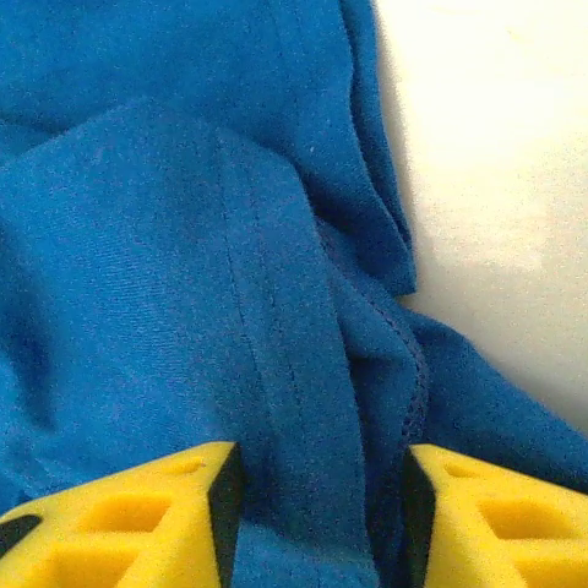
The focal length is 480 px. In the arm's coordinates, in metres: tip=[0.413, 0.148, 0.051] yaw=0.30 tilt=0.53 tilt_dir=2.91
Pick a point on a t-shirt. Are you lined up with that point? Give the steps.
T-shirt: at (109, 268)
Where the gripper would land: (323, 466)
Gap right in the image: about -0.049 m
Gap up in the image: about 0.036 m
Image right, in the arm's axes = (cos(yaw), sin(yaw)) = (cos(0.30), sin(0.30)) = (0.955, 0.296)
Image up, in the arm's axes = (-sin(yaw), cos(yaw)) = (-0.296, 0.955)
Move = gap right * image right + gap up * image up = -0.049 * (0.955, 0.296) + 0.036 * (-0.296, 0.955) = (-0.057, 0.020) m
New position = tip + move = (0.413, 0.148) + (-0.057, 0.020) = (0.356, 0.168) m
Length of the move = sqrt((-0.057)^2 + 0.020^2) = 0.060 m
Lined up (within 0.02 m)? 0.060 >= 0.02, so no
